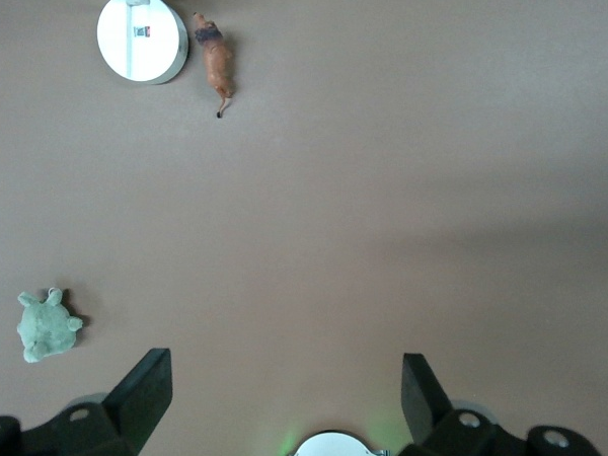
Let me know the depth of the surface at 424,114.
The surface at 424,114 sits about 22.5 inches away.
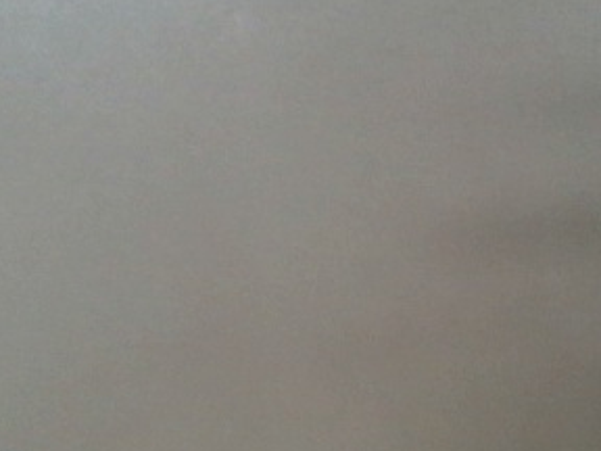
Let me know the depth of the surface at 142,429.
The surface at 142,429 sits about 26.8 inches away.
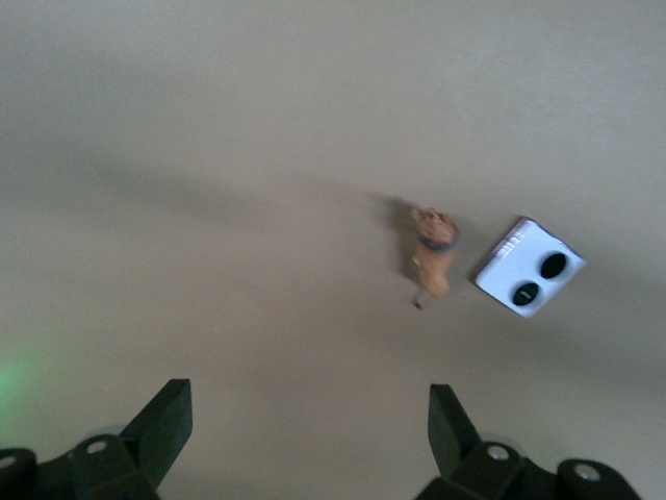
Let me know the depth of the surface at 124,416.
The surface at 124,416 sits about 20.0 inches away.
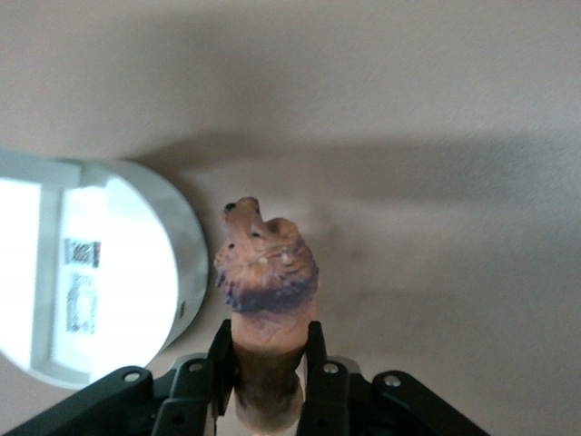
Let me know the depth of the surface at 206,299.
The surface at 206,299 sits about 7.9 inches away.
